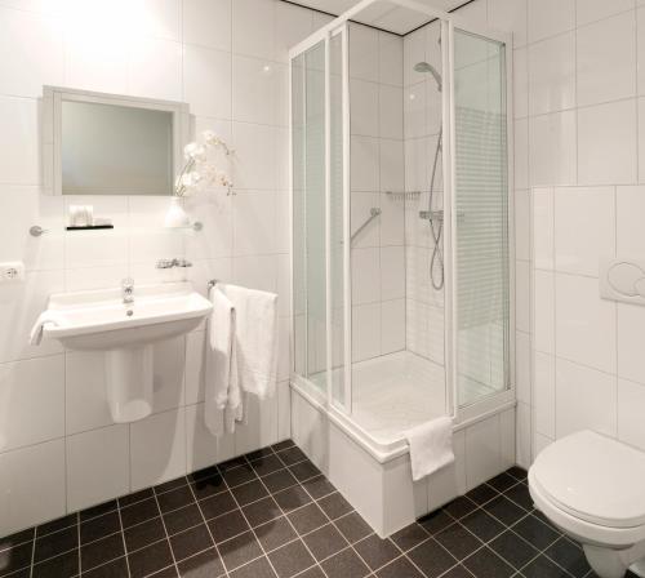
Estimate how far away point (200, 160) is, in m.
2.09
